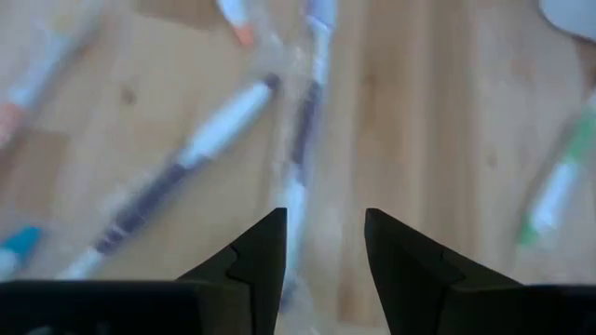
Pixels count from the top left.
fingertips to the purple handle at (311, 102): 0.00 m left, 0.03 m up and 0.08 m forward
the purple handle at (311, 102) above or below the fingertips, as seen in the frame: above
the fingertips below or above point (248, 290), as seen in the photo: above
